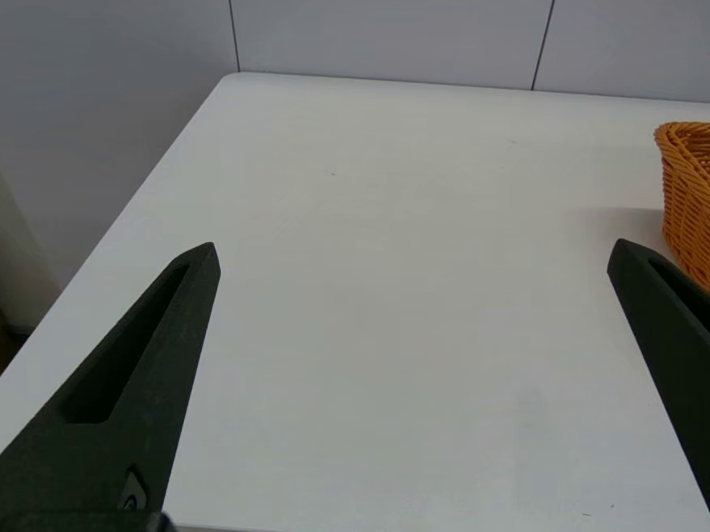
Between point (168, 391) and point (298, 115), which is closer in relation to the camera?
point (168, 391)

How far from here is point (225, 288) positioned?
0.396 meters

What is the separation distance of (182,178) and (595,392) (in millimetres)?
405

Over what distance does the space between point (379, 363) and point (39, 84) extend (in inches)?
27.58

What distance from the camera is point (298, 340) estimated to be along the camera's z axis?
1.175 feet

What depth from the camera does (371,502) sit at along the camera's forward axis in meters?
0.271

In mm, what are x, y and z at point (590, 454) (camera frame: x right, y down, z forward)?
(137, 110, 292)

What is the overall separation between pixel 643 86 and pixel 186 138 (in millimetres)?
580

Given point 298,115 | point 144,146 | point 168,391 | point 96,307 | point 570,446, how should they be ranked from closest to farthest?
point 168,391 < point 570,446 < point 96,307 < point 298,115 < point 144,146

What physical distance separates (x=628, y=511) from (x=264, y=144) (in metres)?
0.464

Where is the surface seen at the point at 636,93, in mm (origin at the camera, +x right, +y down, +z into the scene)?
(376, -231, 679)

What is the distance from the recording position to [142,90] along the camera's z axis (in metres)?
0.750

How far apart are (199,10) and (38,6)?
0.209 meters

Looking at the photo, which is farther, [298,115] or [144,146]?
[144,146]

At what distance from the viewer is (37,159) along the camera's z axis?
85.2 centimetres

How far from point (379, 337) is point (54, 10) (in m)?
0.638

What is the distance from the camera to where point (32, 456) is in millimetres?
66

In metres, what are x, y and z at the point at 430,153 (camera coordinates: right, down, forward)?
(0.081, -0.119, 0.554)

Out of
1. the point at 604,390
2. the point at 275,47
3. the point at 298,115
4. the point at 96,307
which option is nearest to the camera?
the point at 604,390

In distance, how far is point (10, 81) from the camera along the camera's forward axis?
30.08 inches

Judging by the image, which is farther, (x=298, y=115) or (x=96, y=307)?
(x=298, y=115)

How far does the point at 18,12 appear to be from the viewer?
2.283 ft

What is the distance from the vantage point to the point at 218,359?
34.4 centimetres
